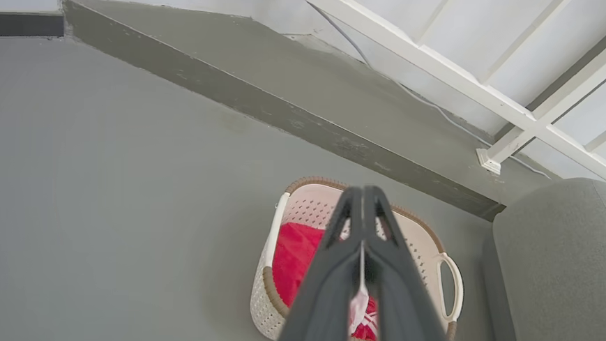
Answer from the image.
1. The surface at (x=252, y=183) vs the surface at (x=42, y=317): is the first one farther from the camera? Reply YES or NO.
YES
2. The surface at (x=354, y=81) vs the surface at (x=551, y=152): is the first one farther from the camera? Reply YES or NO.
NO
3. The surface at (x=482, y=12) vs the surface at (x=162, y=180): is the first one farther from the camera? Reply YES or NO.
YES
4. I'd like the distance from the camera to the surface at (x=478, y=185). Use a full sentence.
Along the camera's viewing axis, the surface at (x=478, y=185) is 825 millimeters out.
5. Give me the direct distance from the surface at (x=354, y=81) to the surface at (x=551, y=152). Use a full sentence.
The direct distance between the surface at (x=354, y=81) and the surface at (x=551, y=152) works out to 758 millimeters.
